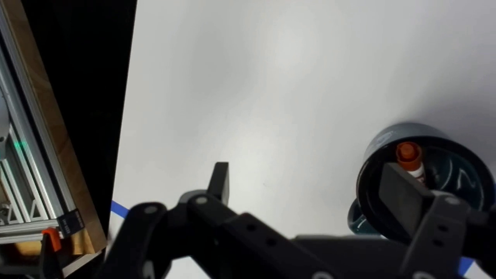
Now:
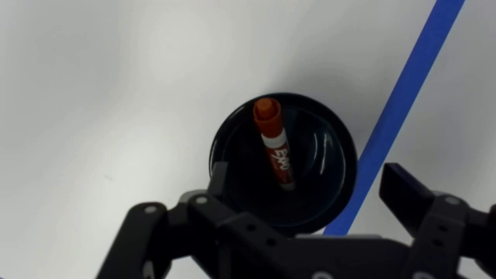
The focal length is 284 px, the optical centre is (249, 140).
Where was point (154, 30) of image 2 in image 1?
[300, 75]
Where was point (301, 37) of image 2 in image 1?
[435, 69]
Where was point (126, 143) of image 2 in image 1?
[279, 161]
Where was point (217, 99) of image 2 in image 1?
[353, 127]
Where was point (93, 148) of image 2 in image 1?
[255, 165]
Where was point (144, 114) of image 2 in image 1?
[292, 139]
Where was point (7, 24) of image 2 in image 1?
[200, 81]
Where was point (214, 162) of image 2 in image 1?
[360, 185]
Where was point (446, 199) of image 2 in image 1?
on the gripper
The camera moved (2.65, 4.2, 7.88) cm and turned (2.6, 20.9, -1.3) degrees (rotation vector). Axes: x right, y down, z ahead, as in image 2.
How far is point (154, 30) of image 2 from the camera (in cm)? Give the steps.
Same point in image 1: (300, 75)
Lens distortion: small
Without the rotation = (300, 75) rotated by (-2.6, -20.9, 1.3) degrees = (197, 88)
Disparity in y = 88 - 30 = 58 px
Pixels from centre = 88 - 140 = -52 px
Depth = (focal length * move down - pixels from centre * move ahead) / disparity = (284 * 4.2 - (-52) * 7.88) / 58 = (1192.8 - (-409.76)) / 58 = 1602.56 / 58 = 27.6 cm
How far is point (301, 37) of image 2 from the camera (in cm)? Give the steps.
Same point in image 1: (435, 69)
Lens distortion: small
Without the rotation = (435, 69) rotated by (-2.6, -20.9, 1.3) degrees = (311, 94)
Disparity in y = 94 - 37 = 57 px
Pixels from centre = 94 - 140 = -46 px
Depth = (focal length * move down - pixels from centre * move ahead) / disparity = (284 * 4.2 - (-46) * 7.88) / 57 = (1192.8 - (-362.48)) / 57 = 1555.28 / 57 = 27.3 cm
